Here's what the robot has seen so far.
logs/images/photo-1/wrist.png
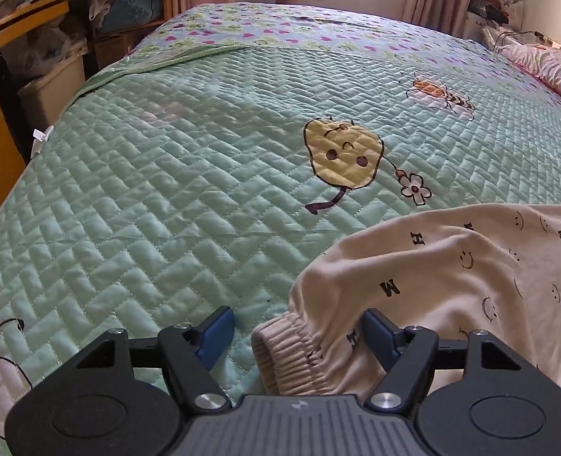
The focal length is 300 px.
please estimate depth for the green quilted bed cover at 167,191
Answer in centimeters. 20.9
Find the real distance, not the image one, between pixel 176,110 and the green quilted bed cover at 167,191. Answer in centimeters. 12.4
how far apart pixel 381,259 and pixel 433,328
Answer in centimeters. 4.7
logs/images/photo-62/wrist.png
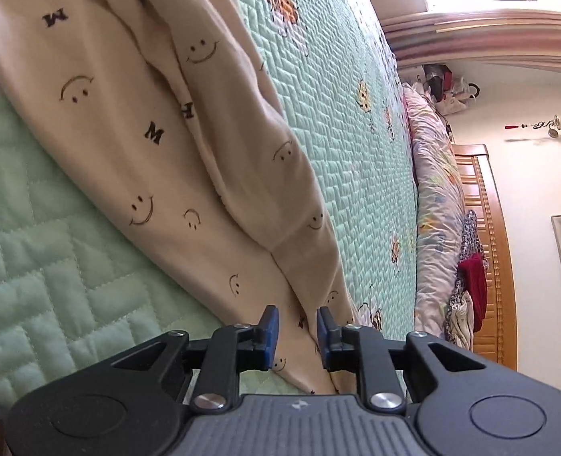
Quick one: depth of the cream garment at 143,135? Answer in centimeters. 11.5
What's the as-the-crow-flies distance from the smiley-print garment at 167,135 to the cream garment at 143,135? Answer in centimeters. 1.4
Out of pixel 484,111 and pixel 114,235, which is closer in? pixel 114,235
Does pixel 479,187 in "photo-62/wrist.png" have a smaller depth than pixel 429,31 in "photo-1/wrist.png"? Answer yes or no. No.
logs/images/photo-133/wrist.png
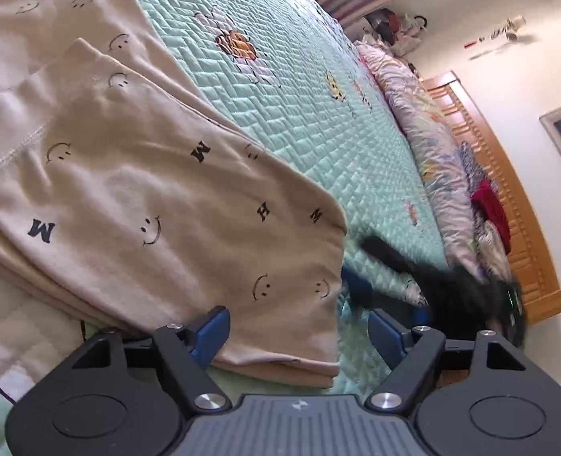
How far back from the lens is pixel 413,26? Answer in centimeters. 199.1
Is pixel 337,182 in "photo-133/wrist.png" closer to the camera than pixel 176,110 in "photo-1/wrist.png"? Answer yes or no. No.
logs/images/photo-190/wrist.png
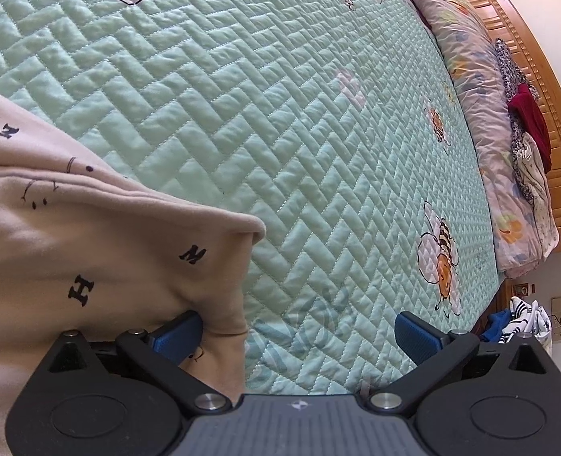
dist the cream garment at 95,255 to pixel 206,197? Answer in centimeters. 7.1
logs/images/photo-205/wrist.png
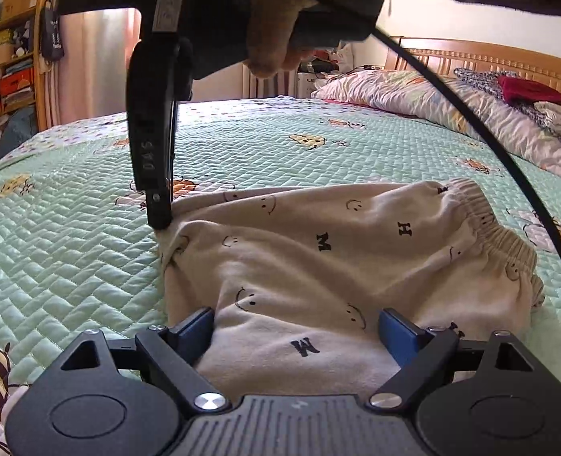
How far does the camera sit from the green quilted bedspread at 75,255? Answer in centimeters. 20.4
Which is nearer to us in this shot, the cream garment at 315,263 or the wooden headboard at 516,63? cream garment
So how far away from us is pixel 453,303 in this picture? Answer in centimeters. 13.2
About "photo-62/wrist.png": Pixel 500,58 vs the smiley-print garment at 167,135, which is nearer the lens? smiley-print garment at 167,135
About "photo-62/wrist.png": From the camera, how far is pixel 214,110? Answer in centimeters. 14.6
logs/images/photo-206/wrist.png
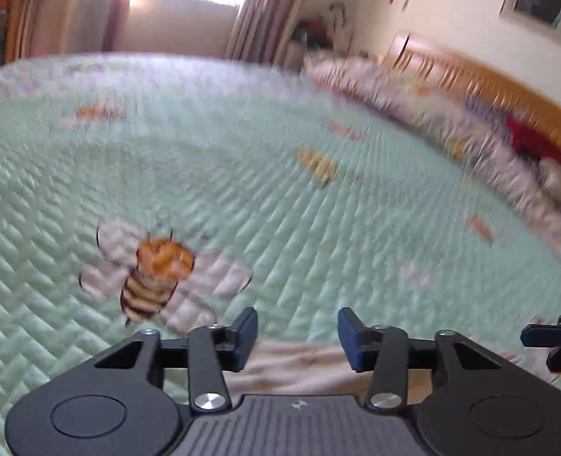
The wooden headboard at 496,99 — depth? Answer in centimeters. 114.8
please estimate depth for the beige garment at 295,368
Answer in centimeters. 18.1
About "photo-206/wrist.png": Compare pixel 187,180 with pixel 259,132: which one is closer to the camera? pixel 187,180
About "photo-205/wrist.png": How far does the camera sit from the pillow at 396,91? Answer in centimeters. 120.5
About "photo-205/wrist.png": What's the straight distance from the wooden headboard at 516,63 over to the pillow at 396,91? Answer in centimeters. 72.0
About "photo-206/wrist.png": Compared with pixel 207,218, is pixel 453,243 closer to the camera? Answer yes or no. No.
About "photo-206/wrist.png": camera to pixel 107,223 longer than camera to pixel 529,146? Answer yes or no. No.
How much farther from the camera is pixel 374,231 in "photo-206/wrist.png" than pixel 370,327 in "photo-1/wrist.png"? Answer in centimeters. 23.4
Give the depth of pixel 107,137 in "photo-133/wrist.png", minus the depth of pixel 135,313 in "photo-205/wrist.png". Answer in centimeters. -3.6
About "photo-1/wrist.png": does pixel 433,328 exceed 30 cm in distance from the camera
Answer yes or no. No.
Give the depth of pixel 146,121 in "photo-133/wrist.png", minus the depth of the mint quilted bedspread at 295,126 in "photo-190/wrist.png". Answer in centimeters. -7.6
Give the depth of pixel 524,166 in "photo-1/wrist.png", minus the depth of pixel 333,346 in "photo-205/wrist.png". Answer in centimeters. 17.5
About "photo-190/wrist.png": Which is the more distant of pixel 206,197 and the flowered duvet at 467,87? flowered duvet at 467,87
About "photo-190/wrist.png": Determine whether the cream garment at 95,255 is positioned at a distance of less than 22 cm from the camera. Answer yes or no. Yes.
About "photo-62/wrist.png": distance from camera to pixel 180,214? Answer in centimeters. 13.2
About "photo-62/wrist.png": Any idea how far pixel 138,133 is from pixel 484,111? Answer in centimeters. 282.4
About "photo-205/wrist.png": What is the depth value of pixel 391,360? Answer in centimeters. 11.3
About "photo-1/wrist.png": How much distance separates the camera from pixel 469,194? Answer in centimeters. 23.7
